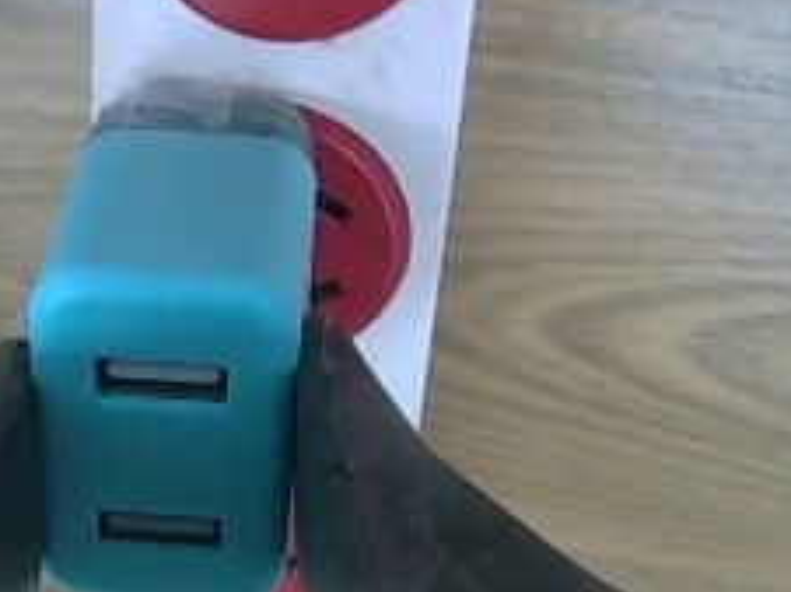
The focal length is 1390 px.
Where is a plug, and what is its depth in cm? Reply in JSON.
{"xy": [173, 338], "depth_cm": 13.0}
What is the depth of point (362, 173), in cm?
16.8
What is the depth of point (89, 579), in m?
0.142
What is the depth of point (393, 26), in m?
0.164
